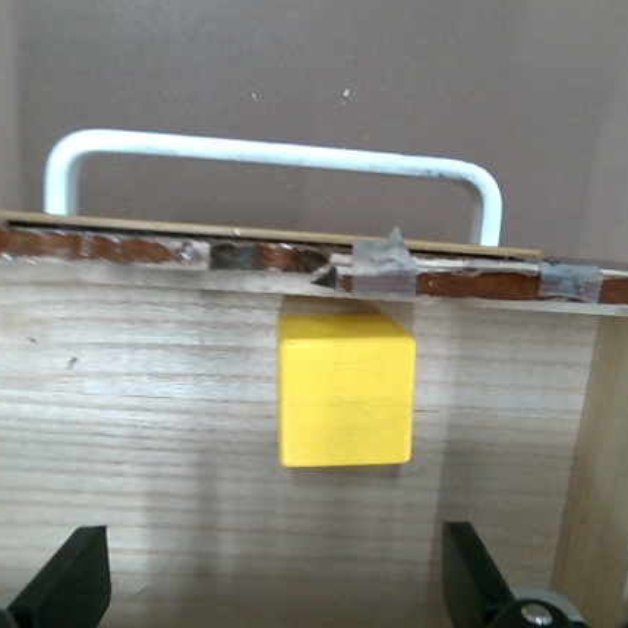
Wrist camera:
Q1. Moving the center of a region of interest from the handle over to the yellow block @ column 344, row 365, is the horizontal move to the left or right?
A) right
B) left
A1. A)

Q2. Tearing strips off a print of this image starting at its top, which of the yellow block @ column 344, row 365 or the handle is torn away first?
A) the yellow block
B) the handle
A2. B)

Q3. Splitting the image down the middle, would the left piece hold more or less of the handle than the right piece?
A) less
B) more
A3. B)

